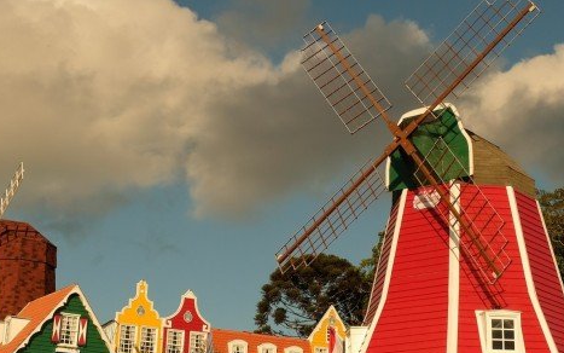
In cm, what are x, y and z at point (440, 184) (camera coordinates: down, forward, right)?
(25, 2895, 503)

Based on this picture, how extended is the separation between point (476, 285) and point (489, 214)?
2425mm

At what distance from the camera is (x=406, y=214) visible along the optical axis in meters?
29.8

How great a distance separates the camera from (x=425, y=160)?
3000 cm

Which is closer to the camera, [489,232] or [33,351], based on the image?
[489,232]

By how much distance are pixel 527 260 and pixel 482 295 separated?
6.55 feet

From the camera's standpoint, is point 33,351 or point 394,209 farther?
point 33,351

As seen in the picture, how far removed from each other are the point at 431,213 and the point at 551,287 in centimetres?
439

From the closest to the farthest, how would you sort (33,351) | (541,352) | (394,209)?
(541,352) < (394,209) < (33,351)

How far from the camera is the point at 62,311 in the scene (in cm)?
4303

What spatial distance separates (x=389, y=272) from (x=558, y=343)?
5.70m

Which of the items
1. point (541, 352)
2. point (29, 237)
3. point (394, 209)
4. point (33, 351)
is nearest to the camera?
point (541, 352)

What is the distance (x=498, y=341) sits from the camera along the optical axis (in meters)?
26.2

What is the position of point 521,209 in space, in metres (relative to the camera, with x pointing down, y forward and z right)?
(1.06, 28.87, 7.61)

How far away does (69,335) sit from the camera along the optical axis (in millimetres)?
42972

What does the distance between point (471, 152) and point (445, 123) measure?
145cm

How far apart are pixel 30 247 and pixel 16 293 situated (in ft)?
9.00

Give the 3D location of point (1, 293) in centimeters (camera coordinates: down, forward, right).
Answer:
(622, 4977, -1490)

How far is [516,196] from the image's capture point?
95.1ft

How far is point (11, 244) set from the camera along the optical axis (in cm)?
5088

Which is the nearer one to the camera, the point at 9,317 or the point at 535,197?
the point at 535,197

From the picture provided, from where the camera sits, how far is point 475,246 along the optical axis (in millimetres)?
27639

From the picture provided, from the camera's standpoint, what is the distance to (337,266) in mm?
68191
